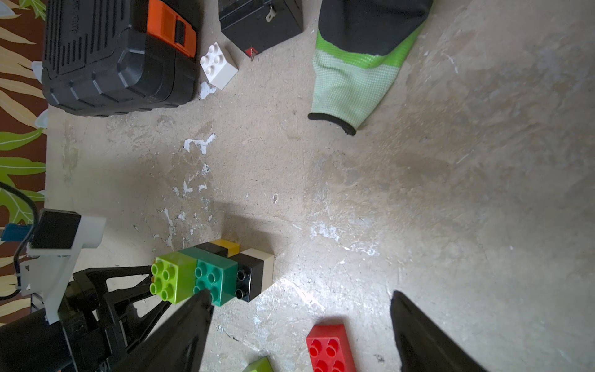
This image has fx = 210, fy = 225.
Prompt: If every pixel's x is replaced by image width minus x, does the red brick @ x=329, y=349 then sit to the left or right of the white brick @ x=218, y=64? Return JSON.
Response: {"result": "left"}

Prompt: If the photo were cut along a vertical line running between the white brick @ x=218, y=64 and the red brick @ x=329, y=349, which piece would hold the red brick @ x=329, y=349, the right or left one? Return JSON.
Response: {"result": "right"}

